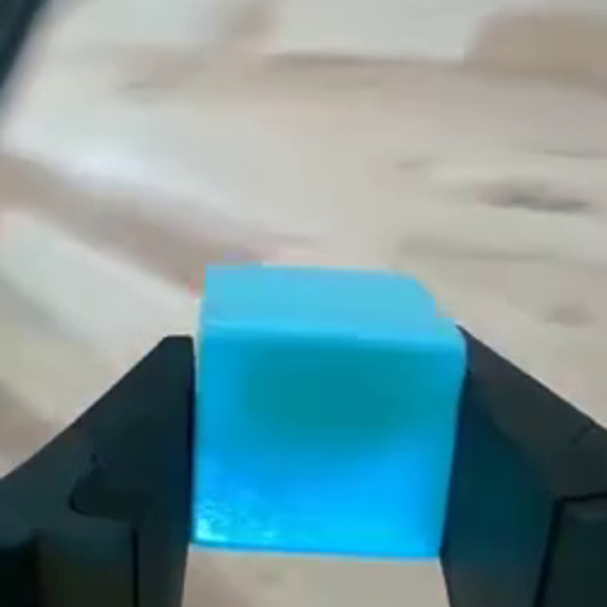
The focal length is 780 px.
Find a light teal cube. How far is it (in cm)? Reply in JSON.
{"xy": [319, 409], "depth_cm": 9.0}
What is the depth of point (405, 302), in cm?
10.1
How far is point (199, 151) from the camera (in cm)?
41.9
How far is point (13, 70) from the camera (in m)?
0.646
